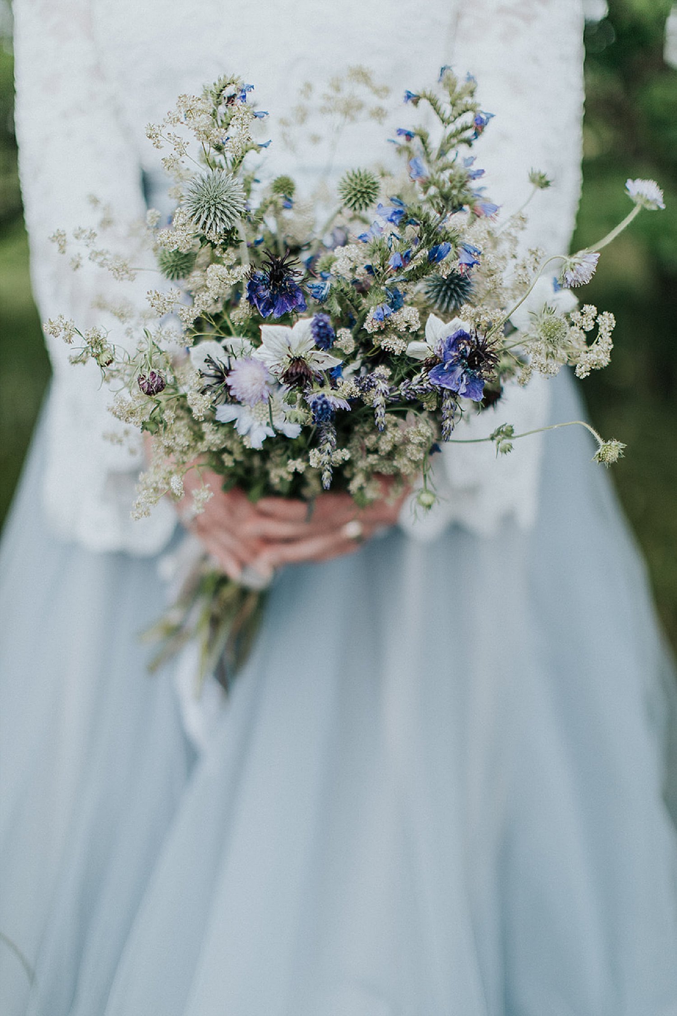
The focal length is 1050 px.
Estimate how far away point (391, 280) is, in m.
0.712
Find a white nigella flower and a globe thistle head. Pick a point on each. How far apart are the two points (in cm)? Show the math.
White nigella flower: pixel (292, 353), depth ≈ 68.5 cm
Globe thistle head: pixel (214, 201), depth ≈ 68.9 cm
Difference in the image plane ≈ 11.2 cm
Depth difference = 68.9 − 68.5 = 0.4 cm
Total distance = √(difference in the image plane² + depth difference²) = √(11.2² + 0.4²) = 11.2 cm
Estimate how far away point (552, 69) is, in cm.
99.8
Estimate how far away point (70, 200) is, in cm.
102.7
